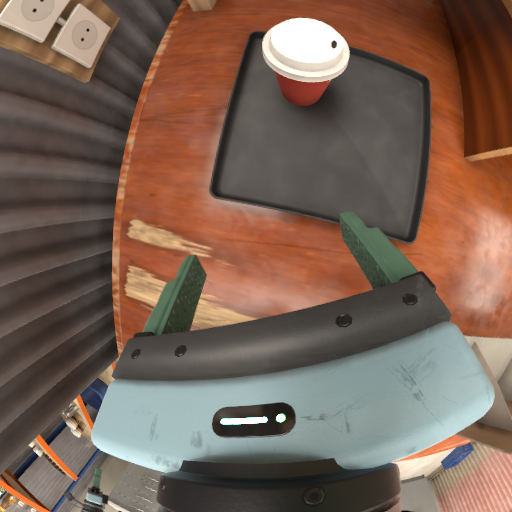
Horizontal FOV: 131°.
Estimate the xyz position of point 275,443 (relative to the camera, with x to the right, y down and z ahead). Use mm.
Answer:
(4, 38, 34)

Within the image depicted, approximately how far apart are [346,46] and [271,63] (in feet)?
0.26

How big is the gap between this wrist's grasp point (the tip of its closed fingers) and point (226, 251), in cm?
14.9

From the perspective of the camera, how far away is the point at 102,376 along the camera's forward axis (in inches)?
53.06

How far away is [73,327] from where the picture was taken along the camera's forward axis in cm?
31.4

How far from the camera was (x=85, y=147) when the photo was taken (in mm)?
283

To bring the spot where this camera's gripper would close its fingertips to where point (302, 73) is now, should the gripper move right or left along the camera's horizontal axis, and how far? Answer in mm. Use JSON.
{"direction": "right", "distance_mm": 33}

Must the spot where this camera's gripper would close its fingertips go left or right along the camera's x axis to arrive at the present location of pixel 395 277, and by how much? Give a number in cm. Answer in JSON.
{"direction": "right", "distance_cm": 4.7}

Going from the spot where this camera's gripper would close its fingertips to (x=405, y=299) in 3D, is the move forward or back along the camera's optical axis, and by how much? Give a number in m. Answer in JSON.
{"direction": "back", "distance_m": 0.100}

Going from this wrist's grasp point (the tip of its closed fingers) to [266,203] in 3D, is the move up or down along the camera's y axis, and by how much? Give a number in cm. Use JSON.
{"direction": "up", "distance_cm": 5.7}

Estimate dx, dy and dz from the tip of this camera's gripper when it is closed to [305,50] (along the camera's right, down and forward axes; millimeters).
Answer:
(35, -174, -17)

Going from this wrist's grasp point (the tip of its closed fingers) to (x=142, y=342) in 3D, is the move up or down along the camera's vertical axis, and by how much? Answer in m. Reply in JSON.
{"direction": "down", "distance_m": 0.039}

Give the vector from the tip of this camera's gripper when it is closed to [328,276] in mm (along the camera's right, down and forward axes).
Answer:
(86, 34, 131)

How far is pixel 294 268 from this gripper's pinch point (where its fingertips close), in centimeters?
14.2

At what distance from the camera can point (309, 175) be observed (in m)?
0.26

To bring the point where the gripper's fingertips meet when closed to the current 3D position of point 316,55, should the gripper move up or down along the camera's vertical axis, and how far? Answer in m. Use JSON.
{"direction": "up", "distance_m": 0.168}

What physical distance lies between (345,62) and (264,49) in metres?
0.08

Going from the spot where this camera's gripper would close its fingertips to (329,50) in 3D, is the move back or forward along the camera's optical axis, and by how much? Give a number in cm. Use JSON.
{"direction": "back", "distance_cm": 2.0}

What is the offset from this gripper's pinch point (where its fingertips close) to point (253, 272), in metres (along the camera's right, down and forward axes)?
(-0.012, 0.028, 0.142)

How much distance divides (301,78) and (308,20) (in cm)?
7.3
